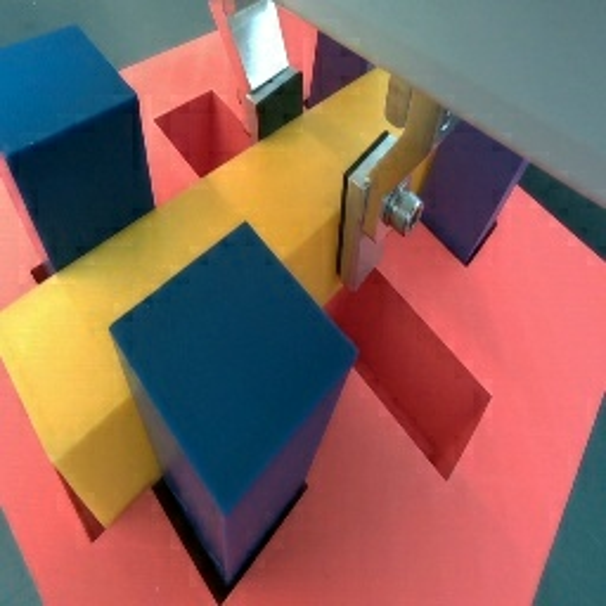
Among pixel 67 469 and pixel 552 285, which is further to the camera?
pixel 552 285

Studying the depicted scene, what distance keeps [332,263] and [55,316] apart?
83 mm

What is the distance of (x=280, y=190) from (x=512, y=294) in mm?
110

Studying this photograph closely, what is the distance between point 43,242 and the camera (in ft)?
0.28

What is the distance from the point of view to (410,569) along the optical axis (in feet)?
0.34

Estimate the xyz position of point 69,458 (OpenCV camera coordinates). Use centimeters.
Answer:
(-4.5, 2.3, 7.3)

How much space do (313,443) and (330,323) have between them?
21mm

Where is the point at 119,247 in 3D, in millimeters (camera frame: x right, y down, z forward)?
(-46, -11, 97)

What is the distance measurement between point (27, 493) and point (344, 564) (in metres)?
0.09

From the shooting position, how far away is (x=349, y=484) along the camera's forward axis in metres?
0.11

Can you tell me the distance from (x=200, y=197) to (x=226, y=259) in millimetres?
51

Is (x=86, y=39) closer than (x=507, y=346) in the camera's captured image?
Yes

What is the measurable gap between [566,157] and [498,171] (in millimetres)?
92

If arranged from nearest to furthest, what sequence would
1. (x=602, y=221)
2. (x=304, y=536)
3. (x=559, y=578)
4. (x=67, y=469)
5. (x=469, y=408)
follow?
(x=67, y=469) → (x=304, y=536) → (x=469, y=408) → (x=559, y=578) → (x=602, y=221)

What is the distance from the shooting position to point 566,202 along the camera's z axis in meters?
0.24

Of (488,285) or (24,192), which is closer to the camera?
(24,192)

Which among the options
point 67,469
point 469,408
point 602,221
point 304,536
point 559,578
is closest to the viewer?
point 67,469

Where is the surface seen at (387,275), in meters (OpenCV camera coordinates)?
(0.037, -0.008, 0.151)

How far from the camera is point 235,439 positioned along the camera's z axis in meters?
0.05

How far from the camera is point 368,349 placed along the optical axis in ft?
0.58

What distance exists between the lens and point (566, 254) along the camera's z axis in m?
0.17

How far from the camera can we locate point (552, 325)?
15.4cm

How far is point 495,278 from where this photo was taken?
0.16m
